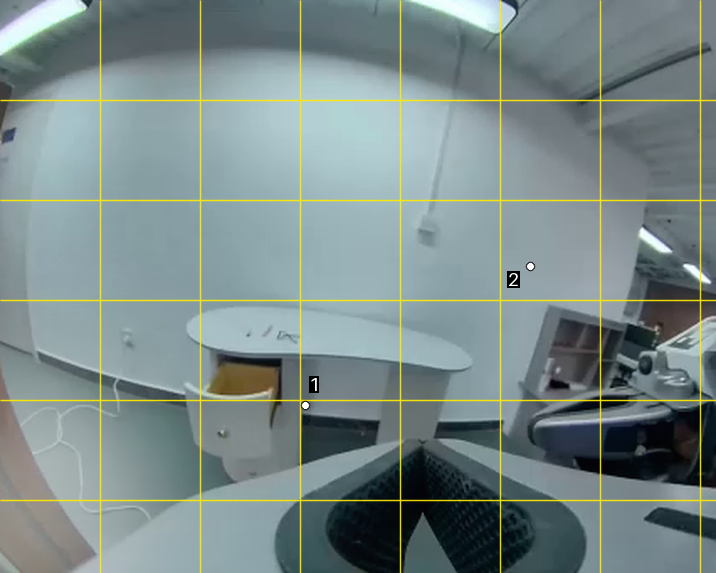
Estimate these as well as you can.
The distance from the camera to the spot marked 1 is 1.53 m.
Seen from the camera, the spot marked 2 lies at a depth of 1.37 m.
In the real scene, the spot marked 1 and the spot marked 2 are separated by 1.70 m, point to point.
